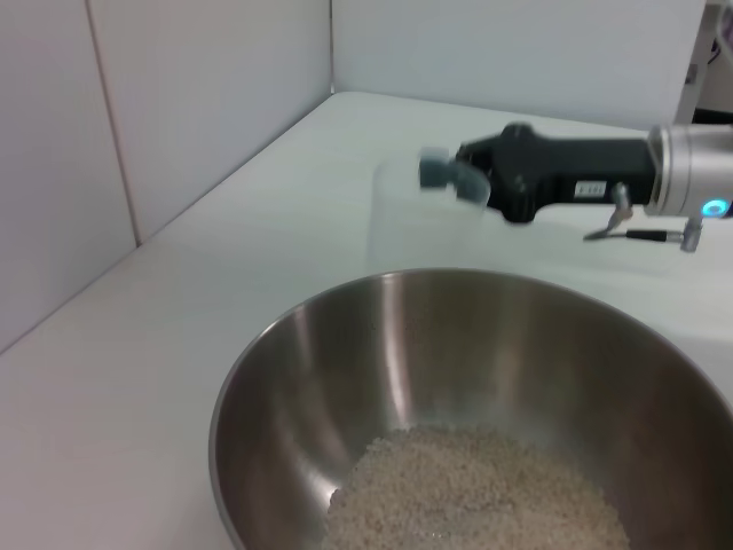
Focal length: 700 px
<question>Find the real distance, not the image one, between the wall seen at (173, 104) and pixel (275, 415). Reply in plain English.</question>
<answer>Between the wall seen at (173, 104) and pixel (275, 415), the distance is 0.331 m.</answer>
<question>So how far is pixel (258, 442) from pixel (559, 502)? Reply in plain English.</question>
<answer>The segment joining pixel (258, 442) and pixel (559, 502) has a length of 0.156 m.</answer>
<question>Between pixel (481, 266) and pixel (38, 143), how far is it? Reply in plain English.</question>
<answer>The 3D distance between pixel (38, 143) and pixel (481, 266) comes to 0.326 m.</answer>
<question>Find the distance between pixel (89, 79) and the camera. Reply in plain English.</question>
<answer>The camera's distance to pixel (89, 79) comes out to 0.480 m.</answer>
<question>What's the distance from my viewpoint to the wall seen at (173, 104)? Reply in plain English.</question>
<answer>The distance from the camera to the wall seen at (173, 104) is 0.573 m.</answer>
<question>Which is at less depth: pixel (258, 442) or pixel (481, 266)? Reply in plain English.</question>
<answer>Of pixel (258, 442) and pixel (481, 266), the lower depth value goes to pixel (258, 442).</answer>
<question>Can you tell if pixel (275, 415) is more than 0.15 m away from the camera?</question>
<answer>yes</answer>
<question>Looking at this photo, what's the depth of pixel (38, 143)? Reply in plain English.</question>
<answer>The image puts pixel (38, 143) at a depth of 0.451 m.</answer>
